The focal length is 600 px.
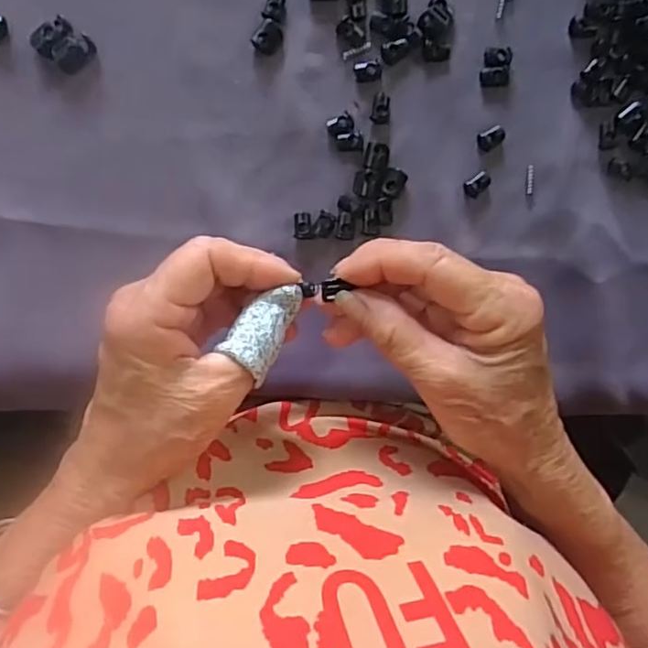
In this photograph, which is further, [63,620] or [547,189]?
[547,189]

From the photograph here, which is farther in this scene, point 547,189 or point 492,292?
point 547,189

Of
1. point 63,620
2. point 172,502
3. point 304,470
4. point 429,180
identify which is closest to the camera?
point 63,620

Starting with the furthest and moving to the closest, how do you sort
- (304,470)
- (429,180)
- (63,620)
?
(429,180) → (304,470) → (63,620)

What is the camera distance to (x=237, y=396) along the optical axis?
0.247 m

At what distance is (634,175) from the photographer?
0.335 meters

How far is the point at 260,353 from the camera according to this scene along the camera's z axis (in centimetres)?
24.6

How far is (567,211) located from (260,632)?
0.856 ft

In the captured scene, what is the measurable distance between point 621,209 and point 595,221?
0.017 metres

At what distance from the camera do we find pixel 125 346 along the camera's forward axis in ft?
0.747

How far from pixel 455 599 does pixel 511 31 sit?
0.911 feet

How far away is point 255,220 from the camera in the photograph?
0.320m

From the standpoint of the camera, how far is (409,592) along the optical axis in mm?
216

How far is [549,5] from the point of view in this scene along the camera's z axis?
318mm

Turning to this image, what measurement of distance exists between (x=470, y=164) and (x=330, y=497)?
0.619 feet

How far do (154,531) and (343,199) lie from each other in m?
0.186

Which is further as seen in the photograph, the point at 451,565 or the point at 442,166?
the point at 442,166

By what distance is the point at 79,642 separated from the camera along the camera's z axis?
0.208 metres

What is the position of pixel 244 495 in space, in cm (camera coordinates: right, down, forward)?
(-3.5, 7.6, 26.7)

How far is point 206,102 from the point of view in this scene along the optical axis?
0.308 m

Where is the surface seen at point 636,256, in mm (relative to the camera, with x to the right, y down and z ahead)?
(175, -38, 338)

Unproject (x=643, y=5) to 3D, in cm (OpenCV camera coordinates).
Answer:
(17.0, -17.0, 31.9)

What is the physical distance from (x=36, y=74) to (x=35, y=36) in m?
0.018
